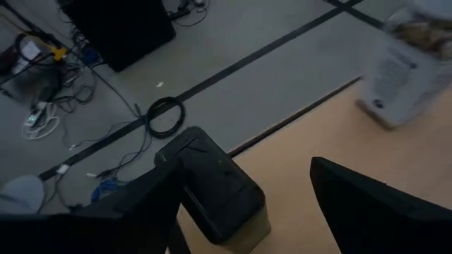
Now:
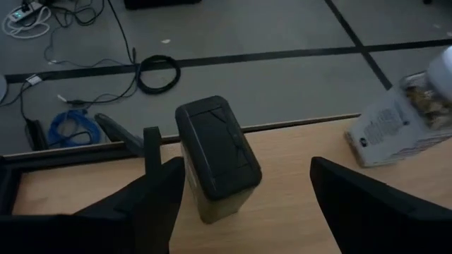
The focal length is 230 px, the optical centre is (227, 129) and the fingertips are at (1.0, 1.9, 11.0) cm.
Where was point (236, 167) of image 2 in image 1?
[231, 198]
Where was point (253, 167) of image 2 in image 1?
[250, 189]
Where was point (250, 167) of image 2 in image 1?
[246, 190]
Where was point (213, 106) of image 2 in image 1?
[188, 140]
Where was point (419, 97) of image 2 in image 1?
[414, 32]
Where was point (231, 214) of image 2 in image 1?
[263, 237]
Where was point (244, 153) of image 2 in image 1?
[236, 176]
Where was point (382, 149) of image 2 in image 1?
[401, 103]
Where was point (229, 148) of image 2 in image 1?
[218, 178]
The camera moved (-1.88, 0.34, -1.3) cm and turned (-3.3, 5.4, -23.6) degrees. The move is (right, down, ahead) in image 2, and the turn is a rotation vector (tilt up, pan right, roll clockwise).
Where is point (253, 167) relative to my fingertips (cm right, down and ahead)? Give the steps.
Same point in image 1: (250, 189)
Lens distortion: small
With the camera's turn undone = (250, 189) rotated by (3.3, -5.4, 23.6) degrees = (206, 175)
Shift in x = 206 - 253 = -47 px
Pixels from centre = 206 - 227 = -21 px
Depth = (focal length × move right - pixels from centre × move ahead) / shift = (230 × (-1.88) - (-21) × (-1.3)) / (-47) = (-432.4 - 27.3) / (-47) = -459.7 / (-47) = 9.8 cm
Right of the camera = (x - centre x) × depth / focal length = (253 - 227) × 9.8 / 230 = 1.1 cm
Down from the camera = (y - centre y) × depth / focal length = (167 - 129) × 9.8 / 230 = 1.6 cm
From the fingertips = (right, down, depth) - fingertips = (1.1, 1.6, 9.8) - (1.0, 1.9, 11.0) = (0.1, -0.3, -1.2) cm
If I closed now, would that point be between the fingertips? yes
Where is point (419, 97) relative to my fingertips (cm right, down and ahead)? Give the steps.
Same point in image 1: (414, 32)
Lens distortion: small, but there's too little parallax to triangulate reliably
Depth by eye ≈ 14.9 cm
Right of the camera ≈ 12.7 cm
Down from the camera ≈ -2.1 cm
From the fingertips = (right, down, depth) - fingertips = (12.7, -2.1, 14.9) - (1.0, 1.9, 11.0) = (11.7, -4.0, 3.9) cm
If I closed now, would that point be between the fingertips? no
